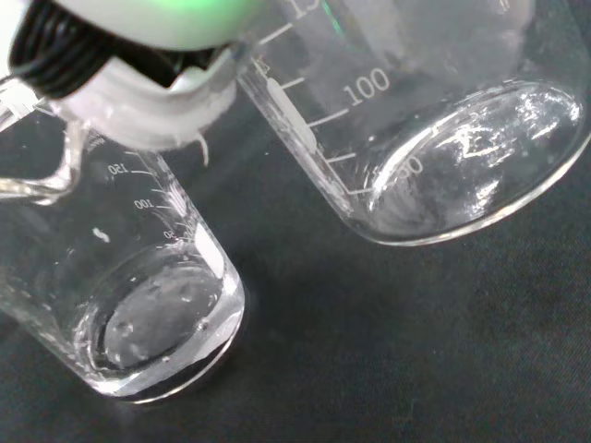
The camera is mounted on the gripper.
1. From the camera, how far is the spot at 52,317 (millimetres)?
170 millimetres.
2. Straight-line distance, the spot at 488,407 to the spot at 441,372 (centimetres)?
1.6 centimetres.
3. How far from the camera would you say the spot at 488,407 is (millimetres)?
151 millimetres.
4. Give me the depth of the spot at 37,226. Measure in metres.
0.148 metres.
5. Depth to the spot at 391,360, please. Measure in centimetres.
17.1 centimetres.
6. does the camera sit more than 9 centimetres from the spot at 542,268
Yes.
